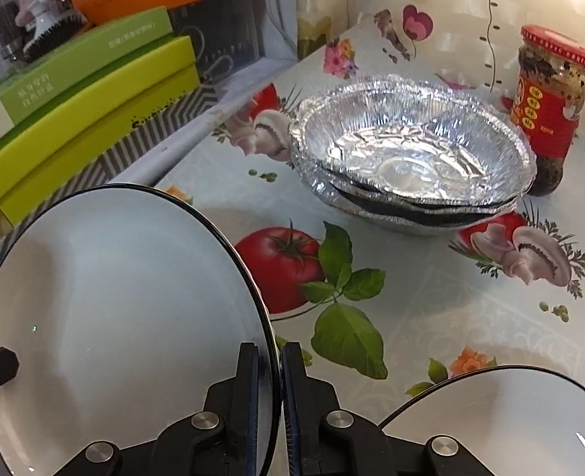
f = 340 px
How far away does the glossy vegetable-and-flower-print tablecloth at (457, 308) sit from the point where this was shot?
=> About 18.4 cm.
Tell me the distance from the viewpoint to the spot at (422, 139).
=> About 28.3 cm.
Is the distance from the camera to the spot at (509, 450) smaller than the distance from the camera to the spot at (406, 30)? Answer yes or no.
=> Yes.
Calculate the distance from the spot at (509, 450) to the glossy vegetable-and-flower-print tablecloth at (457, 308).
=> About 9.0 cm.
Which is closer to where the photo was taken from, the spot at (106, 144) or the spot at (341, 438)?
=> The spot at (341, 438).
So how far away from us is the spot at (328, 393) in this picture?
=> About 8.7 cm.
